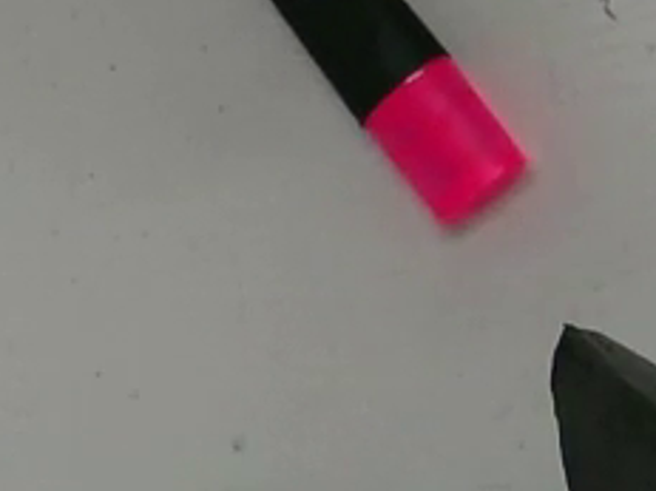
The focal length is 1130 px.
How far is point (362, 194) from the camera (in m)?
0.286
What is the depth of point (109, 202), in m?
0.320
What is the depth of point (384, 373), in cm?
28.3
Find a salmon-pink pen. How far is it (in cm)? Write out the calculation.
Position in the image: (381, 58)
Endpoints: (324, 72), (408, 5)
Apparent span = sqrt((408 - 324)**2 + (72 - 5)**2) = 107 px
Actual span ~ 2.6 cm
Depth = focal length * actual span / apparent span = 1130 * 2.6 / 107 = 27.5 cm
